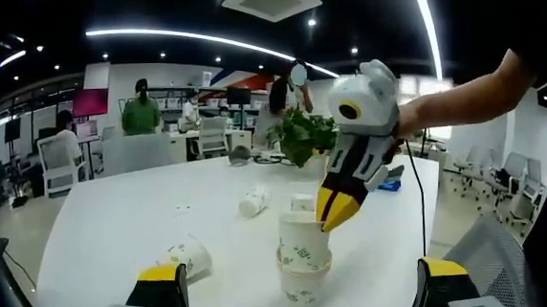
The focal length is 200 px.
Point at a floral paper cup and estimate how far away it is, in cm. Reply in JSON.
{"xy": [302, 240], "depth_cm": 21.3}
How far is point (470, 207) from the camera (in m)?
2.445
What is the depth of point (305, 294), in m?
0.231
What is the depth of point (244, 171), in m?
0.950
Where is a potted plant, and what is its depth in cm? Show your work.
Location: (302, 134)
Endpoints: (285, 156), (321, 115)
Size in pixels = √((321 - 285)² + (156 - 115)²) = 55 px
Actual size ≈ 24.6 cm
Distance from the camera = focal length × actual size / size in pixels = 200 × 24.6 / 55 = 89.5 cm
